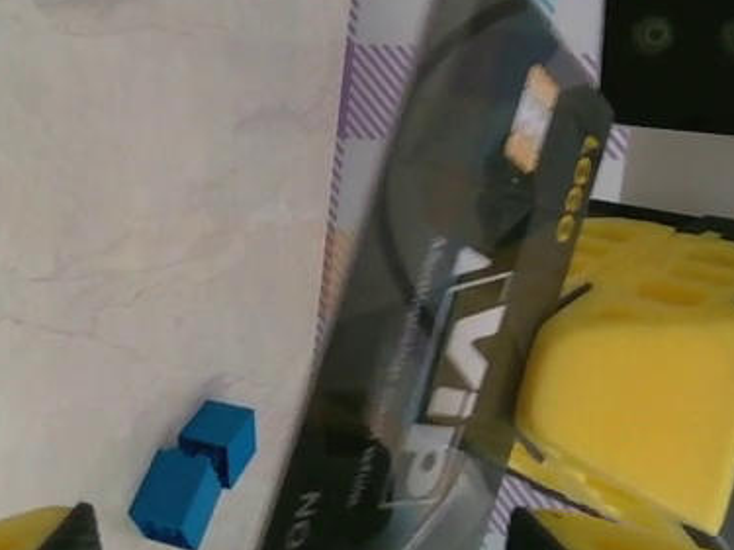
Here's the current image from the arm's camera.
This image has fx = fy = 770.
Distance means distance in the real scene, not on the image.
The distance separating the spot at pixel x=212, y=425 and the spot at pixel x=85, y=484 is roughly eleven centimetres.
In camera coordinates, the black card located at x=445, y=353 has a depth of ten centimetres.
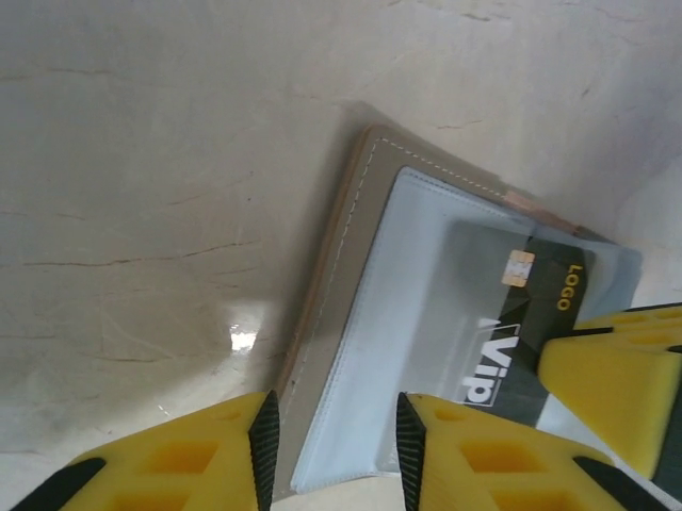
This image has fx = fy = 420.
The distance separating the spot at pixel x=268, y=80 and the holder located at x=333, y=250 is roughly four centimetres.
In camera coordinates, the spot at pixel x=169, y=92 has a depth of eight centimetres.
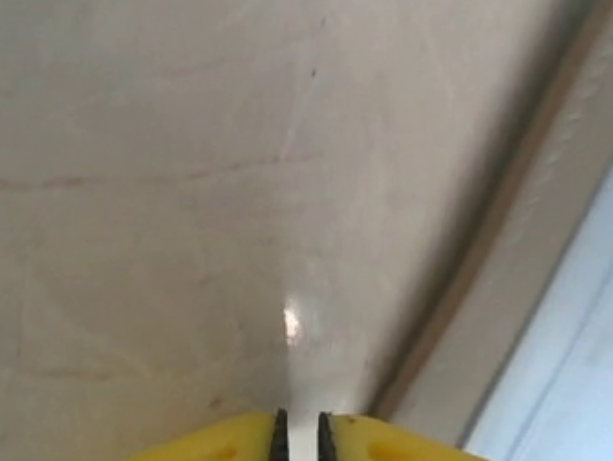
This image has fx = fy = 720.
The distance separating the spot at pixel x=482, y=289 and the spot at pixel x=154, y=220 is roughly five centimetres.
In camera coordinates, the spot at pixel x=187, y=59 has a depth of seven centimetres.
